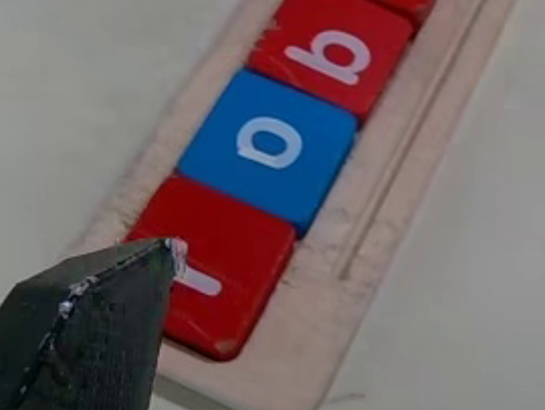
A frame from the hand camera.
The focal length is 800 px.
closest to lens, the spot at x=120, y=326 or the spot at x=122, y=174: The spot at x=120, y=326.
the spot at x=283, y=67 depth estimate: 19 cm.
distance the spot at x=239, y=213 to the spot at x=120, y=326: 9 cm.
